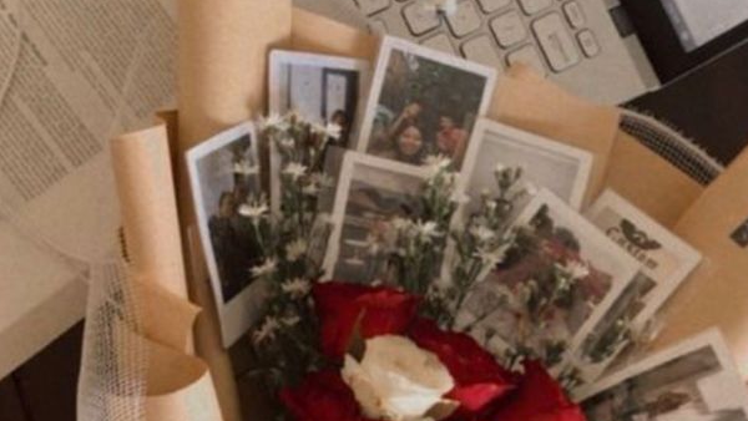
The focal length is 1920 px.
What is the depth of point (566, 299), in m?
0.782
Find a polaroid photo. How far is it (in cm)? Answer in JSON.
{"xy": [228, 226], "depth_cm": 79.2}
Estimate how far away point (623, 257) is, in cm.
77.0
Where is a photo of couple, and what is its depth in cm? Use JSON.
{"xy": [424, 106], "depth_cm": 79.9}
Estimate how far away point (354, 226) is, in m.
0.796
